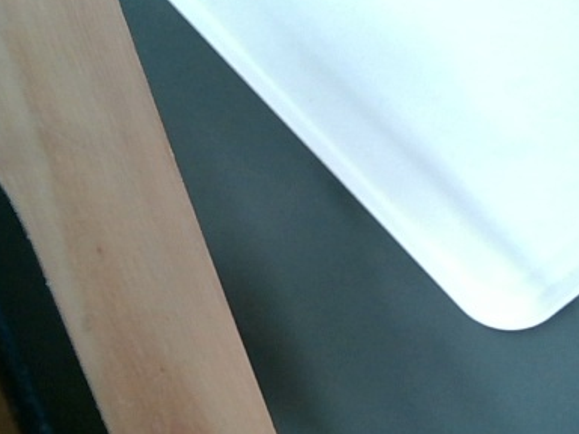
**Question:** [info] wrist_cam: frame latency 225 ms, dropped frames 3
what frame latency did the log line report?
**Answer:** 225 ms

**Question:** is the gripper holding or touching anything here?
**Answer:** i can't see any gripper fingers in the photo, so i can't tell if it's holding or touching anything.

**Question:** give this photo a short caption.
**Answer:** white rounded corner and a strip of wood over dark grey

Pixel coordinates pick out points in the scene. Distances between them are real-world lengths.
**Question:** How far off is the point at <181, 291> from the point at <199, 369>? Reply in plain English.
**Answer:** They're about 1.1 inches apart.

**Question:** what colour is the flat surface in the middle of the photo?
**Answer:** it's a dark grey, with a slight greenish-blue tint.

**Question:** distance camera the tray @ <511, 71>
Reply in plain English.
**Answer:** Maybe 11.9 inches.

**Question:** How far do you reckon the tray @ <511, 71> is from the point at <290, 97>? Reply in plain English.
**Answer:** approx 5.2 inches

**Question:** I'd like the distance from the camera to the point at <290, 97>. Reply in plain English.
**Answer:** About 14.4 inches from the camera.

